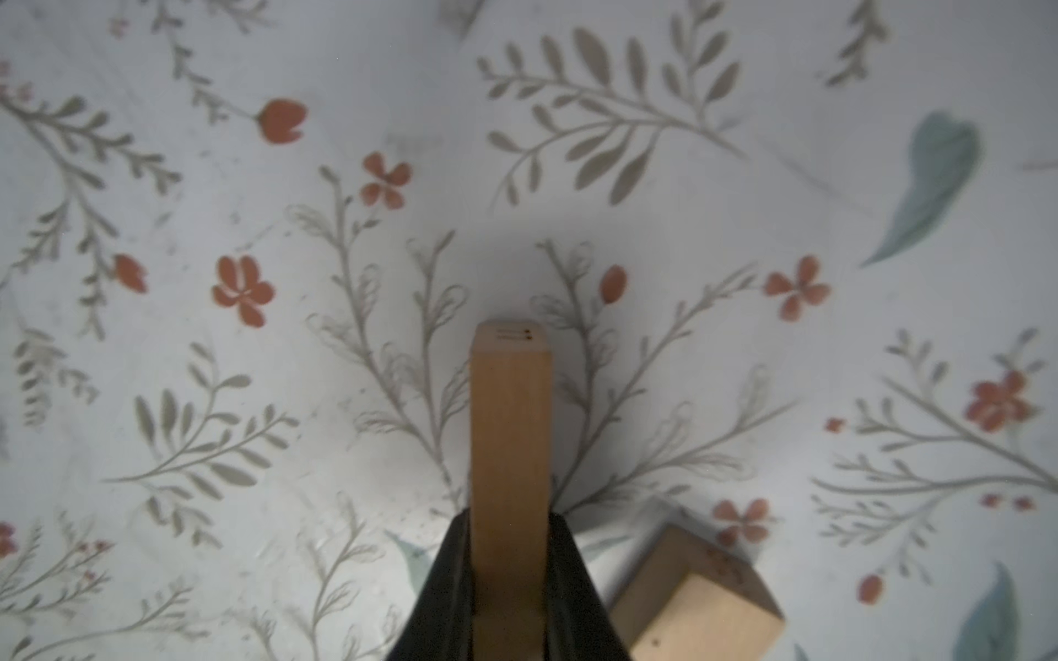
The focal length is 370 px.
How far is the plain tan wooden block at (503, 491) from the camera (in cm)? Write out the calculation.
Actual size: about 1.5 cm
Edges: (470, 491), (549, 491)
Apparent size = 549 - 470 = 79 px
Depth = focal length * actual size / apparent size = 370 * 1.5 / 79 = 7.0 cm
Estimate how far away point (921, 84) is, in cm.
7.0
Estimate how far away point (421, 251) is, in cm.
8.7
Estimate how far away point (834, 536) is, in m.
0.09
